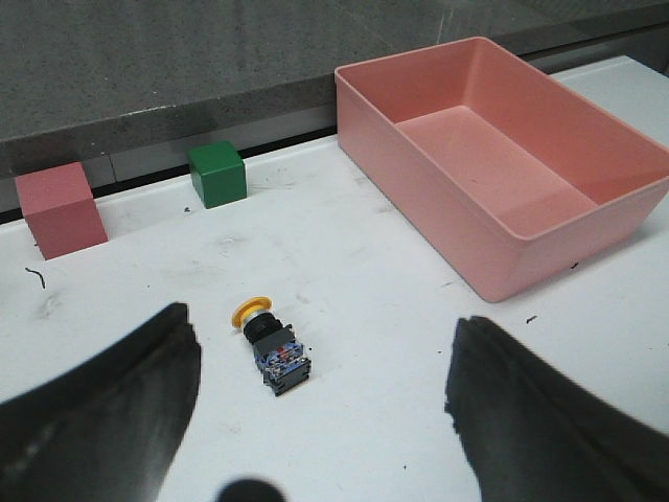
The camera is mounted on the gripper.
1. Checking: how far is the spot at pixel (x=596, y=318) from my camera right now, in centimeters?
about 49.1 cm
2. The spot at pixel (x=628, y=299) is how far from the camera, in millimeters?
about 510 mm
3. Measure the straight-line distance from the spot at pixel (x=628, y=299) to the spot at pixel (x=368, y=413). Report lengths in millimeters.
about 293 mm
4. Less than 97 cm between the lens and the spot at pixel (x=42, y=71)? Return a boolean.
true
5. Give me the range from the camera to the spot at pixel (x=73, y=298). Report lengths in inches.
about 18.4 in
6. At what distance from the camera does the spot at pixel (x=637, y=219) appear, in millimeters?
about 527 mm
